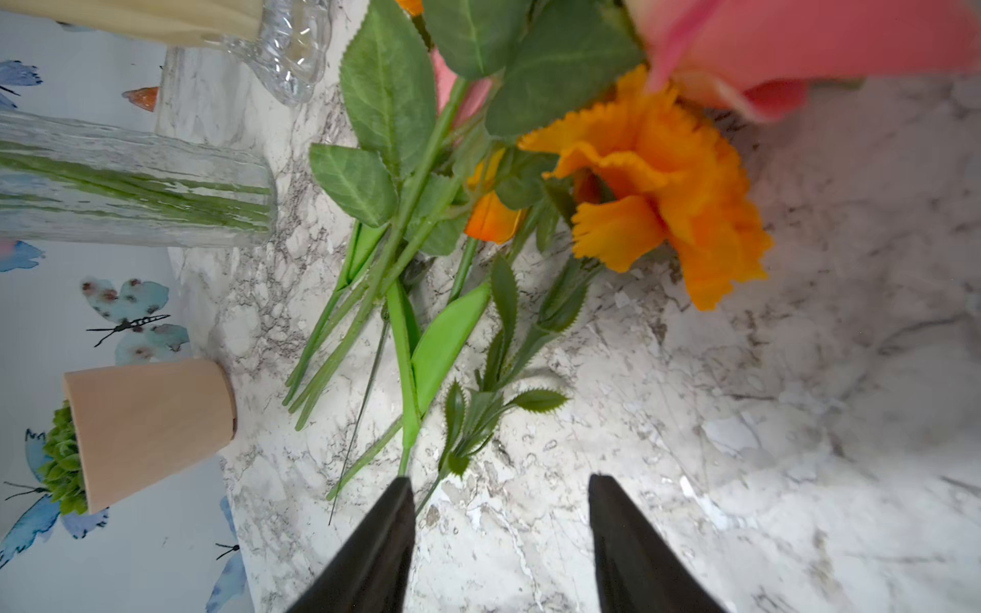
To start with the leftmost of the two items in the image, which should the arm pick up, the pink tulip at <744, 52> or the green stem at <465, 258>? the green stem
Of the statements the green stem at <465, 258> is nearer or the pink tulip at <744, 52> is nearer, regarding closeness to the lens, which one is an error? the green stem is nearer
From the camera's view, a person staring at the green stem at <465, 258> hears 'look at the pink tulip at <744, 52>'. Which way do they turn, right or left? right
